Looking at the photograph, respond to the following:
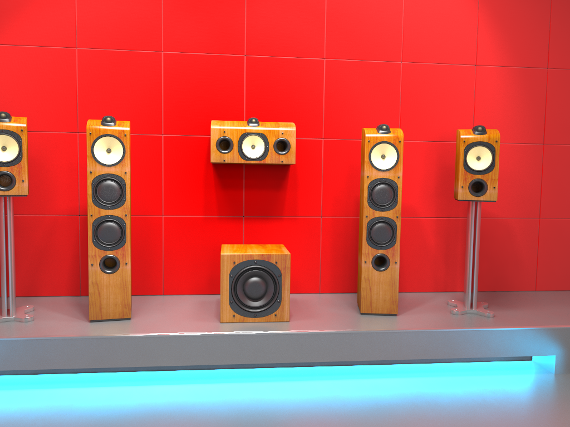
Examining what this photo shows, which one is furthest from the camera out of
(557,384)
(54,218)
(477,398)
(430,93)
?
(430,93)

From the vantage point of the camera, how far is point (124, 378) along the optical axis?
2438mm

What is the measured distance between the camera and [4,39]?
2885 mm

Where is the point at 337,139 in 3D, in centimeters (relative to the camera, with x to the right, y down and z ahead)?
(33, -47, 315)

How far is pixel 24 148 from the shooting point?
2456 millimetres

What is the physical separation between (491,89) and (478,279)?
127 cm

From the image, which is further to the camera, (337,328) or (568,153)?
(568,153)

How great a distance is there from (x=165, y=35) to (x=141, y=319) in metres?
1.68

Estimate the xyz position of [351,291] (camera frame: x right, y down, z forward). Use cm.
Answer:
(44, 51, 324)

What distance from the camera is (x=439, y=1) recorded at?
3157 millimetres

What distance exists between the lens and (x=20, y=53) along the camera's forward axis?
2901 mm

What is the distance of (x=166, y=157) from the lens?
9.97ft

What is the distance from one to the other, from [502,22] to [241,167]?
195cm

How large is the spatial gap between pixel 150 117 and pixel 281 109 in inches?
31.7

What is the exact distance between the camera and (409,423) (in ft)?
6.67

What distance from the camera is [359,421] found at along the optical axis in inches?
80.5

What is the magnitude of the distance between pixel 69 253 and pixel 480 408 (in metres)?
2.42

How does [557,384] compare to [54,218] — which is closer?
[557,384]

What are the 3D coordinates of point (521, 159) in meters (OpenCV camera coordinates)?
(1.58, -0.36, 3.30)

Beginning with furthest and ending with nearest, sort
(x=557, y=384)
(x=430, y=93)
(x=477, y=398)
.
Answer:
(x=430, y=93)
(x=557, y=384)
(x=477, y=398)

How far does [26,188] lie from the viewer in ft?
8.11

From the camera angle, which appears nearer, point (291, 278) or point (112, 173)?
point (112, 173)

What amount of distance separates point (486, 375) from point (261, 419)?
1.24 m
